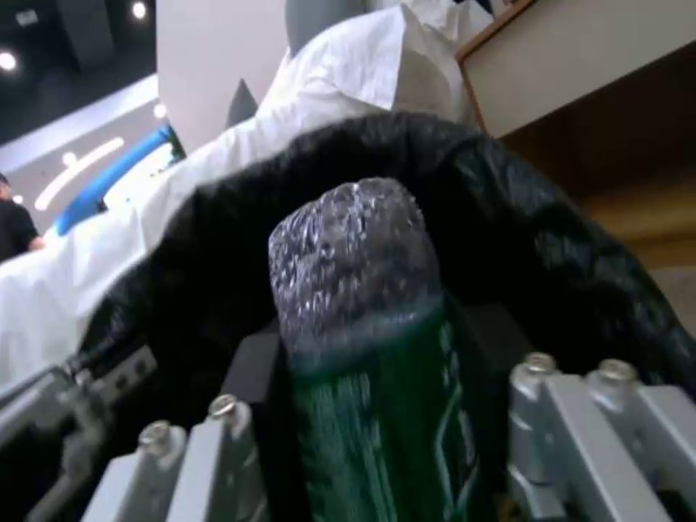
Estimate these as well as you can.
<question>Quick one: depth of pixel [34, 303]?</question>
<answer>42.0 centimeters</answer>
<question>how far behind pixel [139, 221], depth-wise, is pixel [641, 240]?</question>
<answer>14.1 centimeters</answer>
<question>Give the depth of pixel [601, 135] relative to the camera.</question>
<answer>83.8 centimeters</answer>
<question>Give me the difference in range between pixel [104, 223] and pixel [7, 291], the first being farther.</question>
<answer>6.3 centimeters</answer>
